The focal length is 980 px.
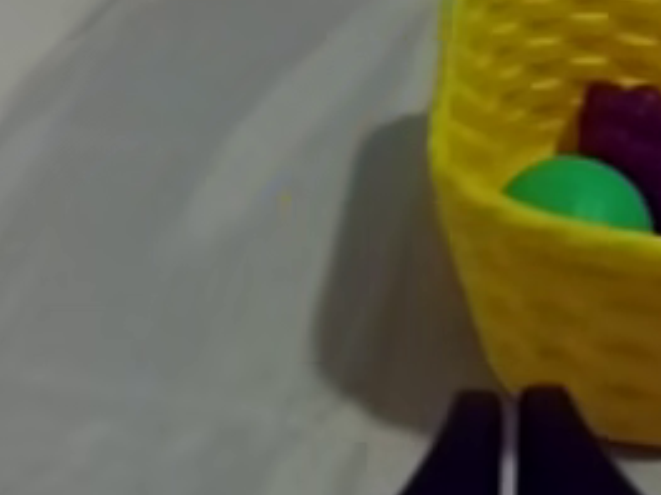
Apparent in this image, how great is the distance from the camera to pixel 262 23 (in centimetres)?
66.5

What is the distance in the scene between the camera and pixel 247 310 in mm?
435

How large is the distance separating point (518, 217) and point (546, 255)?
0.015m

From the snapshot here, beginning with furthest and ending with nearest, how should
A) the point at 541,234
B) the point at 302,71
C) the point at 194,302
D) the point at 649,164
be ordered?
the point at 302,71 → the point at 194,302 → the point at 649,164 → the point at 541,234

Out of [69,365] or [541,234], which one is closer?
[541,234]

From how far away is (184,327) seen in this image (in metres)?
0.431

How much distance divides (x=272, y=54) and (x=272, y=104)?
2.67 inches

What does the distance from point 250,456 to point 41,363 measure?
0.388 feet

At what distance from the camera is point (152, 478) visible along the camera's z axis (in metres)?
0.366

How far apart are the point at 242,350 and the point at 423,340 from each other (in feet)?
0.254

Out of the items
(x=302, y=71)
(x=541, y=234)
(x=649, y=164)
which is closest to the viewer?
(x=541, y=234)

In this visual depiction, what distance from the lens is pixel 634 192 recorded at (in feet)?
1.240

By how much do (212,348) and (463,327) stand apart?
0.357 ft

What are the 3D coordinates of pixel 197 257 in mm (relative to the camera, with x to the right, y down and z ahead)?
(-65, 5, 470)

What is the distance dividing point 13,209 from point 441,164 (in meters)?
0.305

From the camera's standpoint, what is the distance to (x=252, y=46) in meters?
0.642

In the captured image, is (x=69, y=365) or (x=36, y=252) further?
(x=36, y=252)

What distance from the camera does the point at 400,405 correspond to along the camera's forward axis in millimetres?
379

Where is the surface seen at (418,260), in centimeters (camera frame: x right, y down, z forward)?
(4.0, 0.6, 44.7)

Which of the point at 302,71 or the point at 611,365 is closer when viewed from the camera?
the point at 611,365

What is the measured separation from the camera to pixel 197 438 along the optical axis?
1.246ft

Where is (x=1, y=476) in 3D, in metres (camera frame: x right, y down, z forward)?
(-0.137, 0.093, 0.375)

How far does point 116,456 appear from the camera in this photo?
0.378 meters
